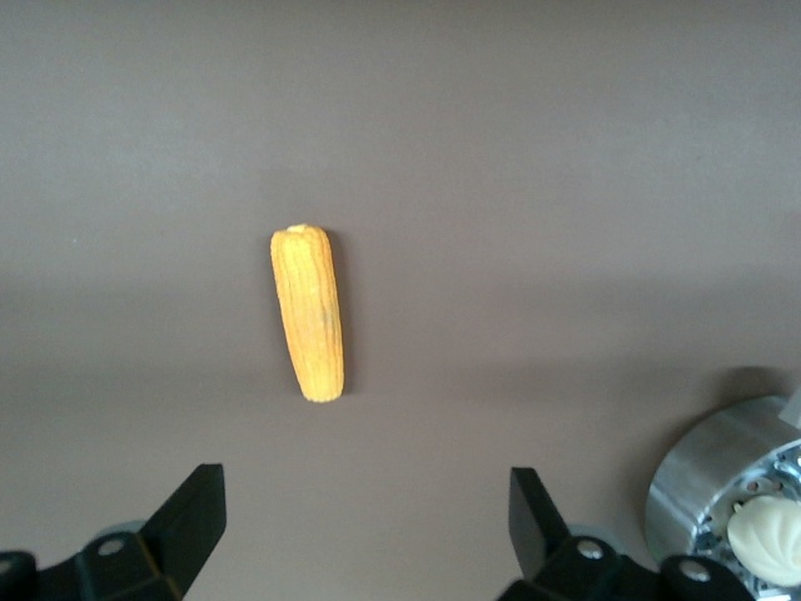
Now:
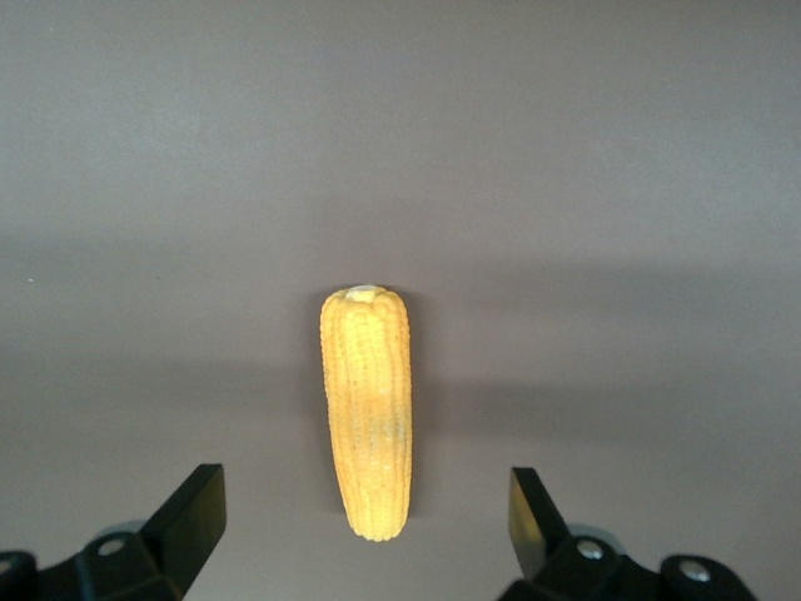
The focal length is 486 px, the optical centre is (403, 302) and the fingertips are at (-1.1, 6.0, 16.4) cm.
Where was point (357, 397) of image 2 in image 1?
[296, 295]
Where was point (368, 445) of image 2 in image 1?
[306, 328]
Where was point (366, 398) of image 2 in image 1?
[302, 295]
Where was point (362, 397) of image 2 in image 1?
[299, 295]
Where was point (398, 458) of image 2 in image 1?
[329, 339]
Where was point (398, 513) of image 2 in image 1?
[334, 380]
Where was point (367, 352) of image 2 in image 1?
[300, 263]
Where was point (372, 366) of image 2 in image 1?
[304, 273]
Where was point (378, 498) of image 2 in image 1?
[318, 368]
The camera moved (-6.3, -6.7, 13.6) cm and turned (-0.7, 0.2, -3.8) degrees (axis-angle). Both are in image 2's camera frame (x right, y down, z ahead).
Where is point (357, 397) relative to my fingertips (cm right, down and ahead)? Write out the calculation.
Same point in image 1: (296, 295)
Lens distortion: small
Corrected for the turn = (296, 295) rotated by (0.7, -0.2, 3.8) degrees = (295, 282)
Shift in y = 282 - 397 = -115 px
Pixels from centre = 282 - 302 = -20 px
Depth = (focal length · move down - pixels from centre · move ahead) / shift = (486 · (-6.7) - (-20) · 13.6) / (-115) = (-3256.2 - (-272)) / (-115) = -2984.2 / (-115) = 25.9 cm
Right of the camera = (x - centre x) · depth / focal length = (357 - 403) · 25.9 / 486 = -2.5 cm
Down from the camera = (y - centre y) · depth / focal length = (397 - 302) · 25.9 / 486 = 5.1 cm
Offset = (right, down, depth) - fingertips = (-2.5, 5.1, 25.9) - (-1.1, 6.0, 16.4) = (-1.4, -0.9, 9.5) cm
Would closing now pinch that exact spot? no
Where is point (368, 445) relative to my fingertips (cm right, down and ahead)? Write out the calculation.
Same point in image 1: (306, 328)
Lens distortion: small
Corrected for the turn = (306, 328) rotated by (0.7, -0.2, 3.8) degrees = (303, 316)
Shift in y = 316 - 445 = -129 px
Pixels from centre = 316 - 302 = 14 px
Depth = (focal length · move down - pixels from centre · move ahead) / shift = (486 · (-6.7) - 14 · 13.6) / (-129) = (-3256.2 - 190.4) / (-129) = -3446.6 / (-129) = 26.7 cm
Right of the camera = (x - centre x) · depth / focal length = (368 - 403) · 26.7 / 486 = -1.9 cm
Down from the camera = (y - centre y) · depth / focal length = (445 - 302) · 26.7 / 486 = 7.9 cm
Offset = (right, down, depth) - fingertips = (-1.9, 7.9, 26.7) - (-1.1, 6.0, 16.4) = (-0.8, 1.9, 10.3) cm
Would closing now pinch that exact spot? no
